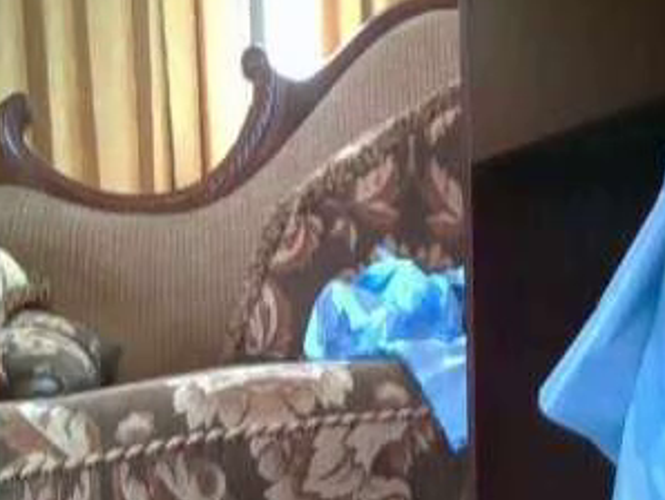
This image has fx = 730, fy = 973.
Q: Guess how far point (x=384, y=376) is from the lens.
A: About 0.99 meters.
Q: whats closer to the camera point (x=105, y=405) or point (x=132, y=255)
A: That would be point (x=105, y=405).
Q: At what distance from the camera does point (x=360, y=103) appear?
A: That's 1.92 meters.
